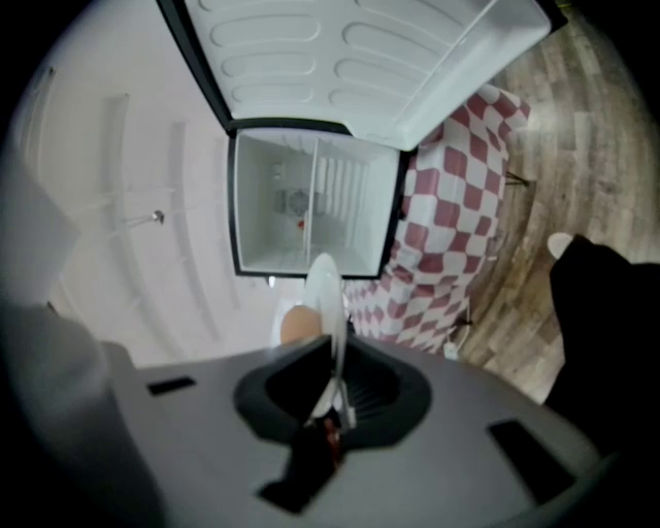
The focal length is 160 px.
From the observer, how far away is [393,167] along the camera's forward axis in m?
0.36

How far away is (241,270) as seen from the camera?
16.25 inches

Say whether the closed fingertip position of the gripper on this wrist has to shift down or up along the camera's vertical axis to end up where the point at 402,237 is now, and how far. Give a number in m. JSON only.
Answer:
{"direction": "up", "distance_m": 0.116}

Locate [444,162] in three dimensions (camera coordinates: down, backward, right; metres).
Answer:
(-0.216, -0.267, 0.246)

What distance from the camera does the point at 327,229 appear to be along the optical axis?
0.61m

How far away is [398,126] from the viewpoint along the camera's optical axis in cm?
23.5

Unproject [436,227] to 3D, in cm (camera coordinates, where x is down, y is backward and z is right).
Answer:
(-7.8, -32.9, 24.7)

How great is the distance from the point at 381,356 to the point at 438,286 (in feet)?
1.47

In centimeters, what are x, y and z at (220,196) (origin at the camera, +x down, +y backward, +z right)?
(-151.6, -307.6, -271.3)

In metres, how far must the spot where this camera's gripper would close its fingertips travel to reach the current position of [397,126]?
0.36

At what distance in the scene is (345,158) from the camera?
483 mm

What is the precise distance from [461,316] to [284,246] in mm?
1136

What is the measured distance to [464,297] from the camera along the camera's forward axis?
48.1 centimetres

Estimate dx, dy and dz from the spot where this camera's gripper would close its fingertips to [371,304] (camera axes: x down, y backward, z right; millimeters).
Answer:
(128, -497, 160)

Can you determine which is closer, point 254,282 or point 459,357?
point 459,357

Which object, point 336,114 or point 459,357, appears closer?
point 336,114

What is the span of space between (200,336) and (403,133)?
443.6 centimetres

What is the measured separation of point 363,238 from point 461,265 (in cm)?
33.8

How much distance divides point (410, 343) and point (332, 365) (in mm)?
588

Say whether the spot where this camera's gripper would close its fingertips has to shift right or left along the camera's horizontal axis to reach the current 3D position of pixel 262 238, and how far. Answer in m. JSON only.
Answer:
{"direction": "left", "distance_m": 0.250}

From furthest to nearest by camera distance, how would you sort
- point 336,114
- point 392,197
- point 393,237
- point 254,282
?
point 254,282 > point 393,237 > point 392,197 > point 336,114

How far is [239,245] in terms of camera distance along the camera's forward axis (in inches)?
15.10

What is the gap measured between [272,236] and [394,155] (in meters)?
0.50

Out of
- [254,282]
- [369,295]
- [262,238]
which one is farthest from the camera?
[254,282]

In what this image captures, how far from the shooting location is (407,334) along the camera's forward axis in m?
0.50

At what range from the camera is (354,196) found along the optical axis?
57.0cm
